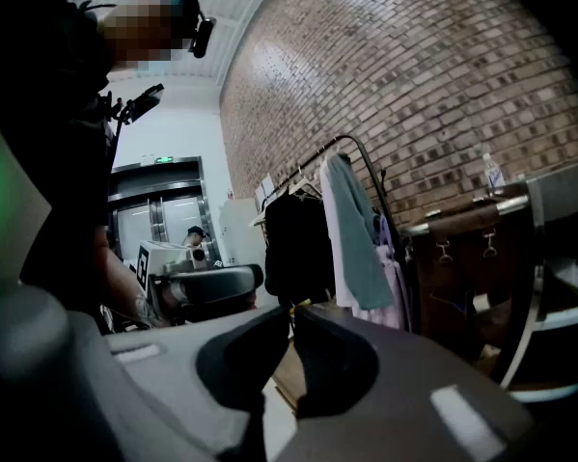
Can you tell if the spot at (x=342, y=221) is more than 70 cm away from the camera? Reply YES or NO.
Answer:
NO
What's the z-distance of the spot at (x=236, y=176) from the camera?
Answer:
249.0 cm
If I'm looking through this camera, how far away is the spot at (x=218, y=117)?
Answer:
287.4 cm
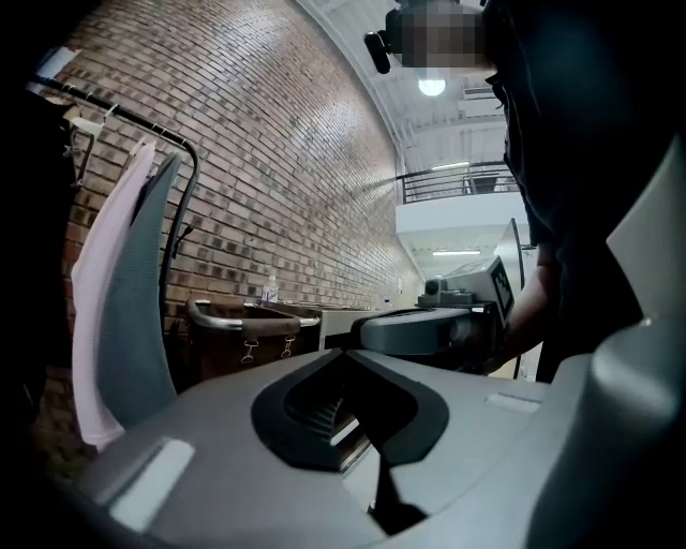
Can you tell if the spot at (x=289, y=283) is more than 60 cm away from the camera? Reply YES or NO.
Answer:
YES
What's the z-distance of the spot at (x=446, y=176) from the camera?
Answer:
284.1 cm
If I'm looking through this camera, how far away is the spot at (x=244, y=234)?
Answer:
70.9 cm
